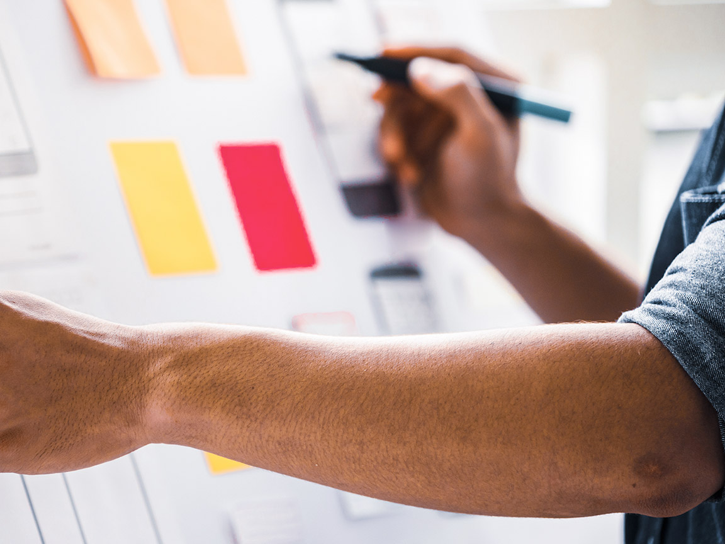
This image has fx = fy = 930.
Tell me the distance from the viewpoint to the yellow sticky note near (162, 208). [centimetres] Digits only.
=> 46.8
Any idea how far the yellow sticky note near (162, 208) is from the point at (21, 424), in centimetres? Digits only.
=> 16.4
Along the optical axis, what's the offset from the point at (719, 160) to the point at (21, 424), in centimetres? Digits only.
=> -11.5
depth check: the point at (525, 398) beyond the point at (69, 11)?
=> no
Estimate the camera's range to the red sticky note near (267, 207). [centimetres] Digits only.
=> 50.7
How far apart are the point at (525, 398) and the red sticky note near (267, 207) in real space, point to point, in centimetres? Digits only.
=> 20.7
